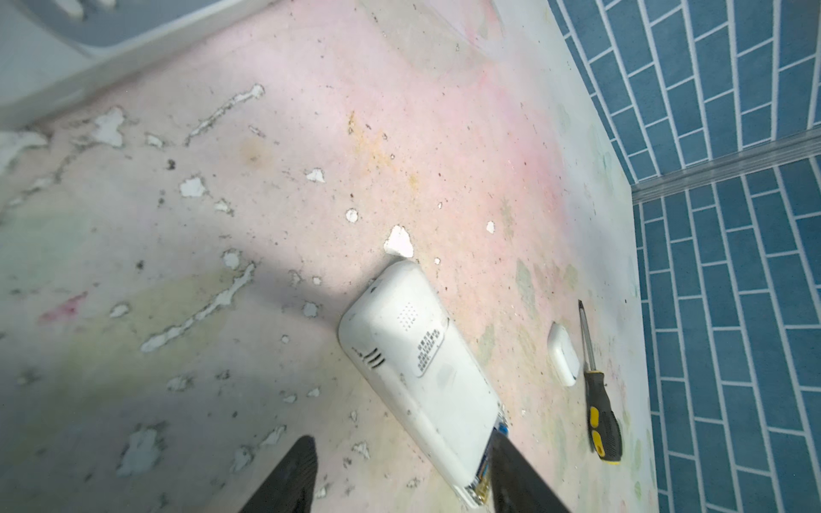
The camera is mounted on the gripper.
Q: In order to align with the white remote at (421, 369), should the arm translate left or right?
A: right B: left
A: A
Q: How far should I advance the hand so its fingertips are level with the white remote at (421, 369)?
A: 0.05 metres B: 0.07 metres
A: A
